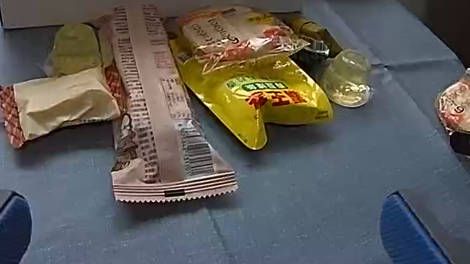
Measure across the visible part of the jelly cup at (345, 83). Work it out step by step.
Physical size ≈ 4.6 cm
Edges: (343, 50), (347, 107)
Size in the image = √((347 - 343)² + (107 - 50)²) = 57 px
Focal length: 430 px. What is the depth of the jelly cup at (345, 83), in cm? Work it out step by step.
Depth = focal length · physical size / size in the image = 430 · 4.6 / 57 = 34.7 cm
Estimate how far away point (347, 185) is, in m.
0.266
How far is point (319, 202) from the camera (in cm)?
25.3
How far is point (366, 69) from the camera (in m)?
0.321
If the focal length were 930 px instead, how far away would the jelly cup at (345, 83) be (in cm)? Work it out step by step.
Depth = focal length · physical size / size in the image = 930 · 4.6 / 57 = 75.1 cm
